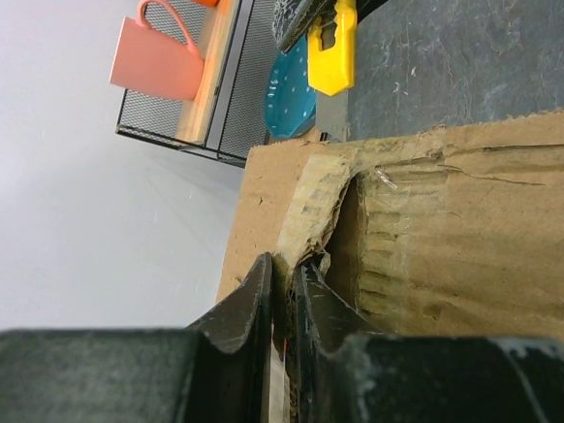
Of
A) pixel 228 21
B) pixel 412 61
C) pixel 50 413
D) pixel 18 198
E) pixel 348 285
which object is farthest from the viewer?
pixel 18 198

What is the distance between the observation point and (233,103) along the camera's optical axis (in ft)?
2.141

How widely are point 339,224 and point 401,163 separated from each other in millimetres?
33

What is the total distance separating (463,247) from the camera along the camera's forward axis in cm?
9.2

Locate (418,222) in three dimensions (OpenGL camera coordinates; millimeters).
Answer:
(39, -3, -107)

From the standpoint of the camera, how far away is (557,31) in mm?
270

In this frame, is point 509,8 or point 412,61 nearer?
point 509,8

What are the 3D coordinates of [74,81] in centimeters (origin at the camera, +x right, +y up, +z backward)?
(-32.4, 20.3, -59.4)

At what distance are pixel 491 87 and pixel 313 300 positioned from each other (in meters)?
0.298

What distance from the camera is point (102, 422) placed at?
0.030m

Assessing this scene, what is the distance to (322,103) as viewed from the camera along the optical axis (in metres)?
0.157

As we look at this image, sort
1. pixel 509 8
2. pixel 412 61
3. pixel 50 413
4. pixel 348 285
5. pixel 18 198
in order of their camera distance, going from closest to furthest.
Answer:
1. pixel 50 413
2. pixel 348 285
3. pixel 509 8
4. pixel 412 61
5. pixel 18 198

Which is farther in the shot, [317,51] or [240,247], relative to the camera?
[240,247]

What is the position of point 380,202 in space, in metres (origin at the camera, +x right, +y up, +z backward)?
(0.032, 0.003, -0.123)

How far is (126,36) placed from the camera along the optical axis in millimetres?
442

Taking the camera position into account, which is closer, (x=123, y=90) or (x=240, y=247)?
(x=240, y=247)

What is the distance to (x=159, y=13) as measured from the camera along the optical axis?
55.4 cm

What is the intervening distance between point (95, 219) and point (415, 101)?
0.525 m

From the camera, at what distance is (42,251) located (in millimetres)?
604

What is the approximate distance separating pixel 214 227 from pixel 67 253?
24.6 centimetres

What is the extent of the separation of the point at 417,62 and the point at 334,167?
0.314m

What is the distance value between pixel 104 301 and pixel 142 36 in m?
0.436

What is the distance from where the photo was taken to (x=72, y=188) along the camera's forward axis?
612mm
